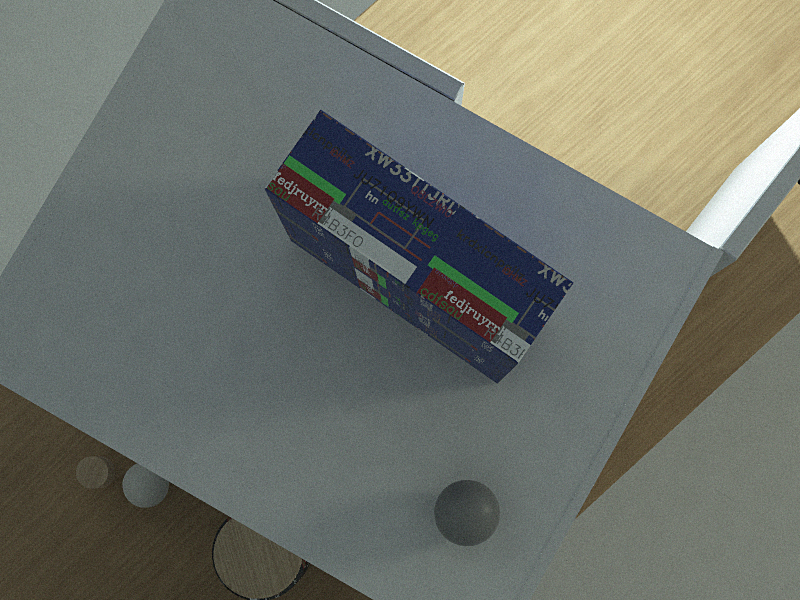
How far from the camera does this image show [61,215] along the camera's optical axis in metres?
1.177

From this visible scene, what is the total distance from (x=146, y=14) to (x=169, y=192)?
1623 millimetres

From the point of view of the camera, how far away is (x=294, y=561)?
162.3cm

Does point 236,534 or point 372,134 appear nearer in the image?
point 372,134

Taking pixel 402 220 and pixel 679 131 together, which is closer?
pixel 402 220

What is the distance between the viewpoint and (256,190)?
117.8cm

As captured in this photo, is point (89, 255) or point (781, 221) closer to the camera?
point (89, 255)

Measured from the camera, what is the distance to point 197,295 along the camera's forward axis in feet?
3.843

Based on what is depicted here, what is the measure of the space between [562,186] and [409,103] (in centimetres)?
11.7

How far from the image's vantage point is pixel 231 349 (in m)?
1.168

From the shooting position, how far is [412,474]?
3.803ft

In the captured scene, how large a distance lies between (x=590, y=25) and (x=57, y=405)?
2.753 feet

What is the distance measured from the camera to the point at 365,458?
3.807ft

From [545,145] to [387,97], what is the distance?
0.624 m

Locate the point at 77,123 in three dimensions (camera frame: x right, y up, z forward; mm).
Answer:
(-499, 273, 2723)

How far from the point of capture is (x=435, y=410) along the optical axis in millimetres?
1163

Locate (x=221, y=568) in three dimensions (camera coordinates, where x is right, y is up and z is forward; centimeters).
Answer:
(-16.5, -24.8, 162.2)
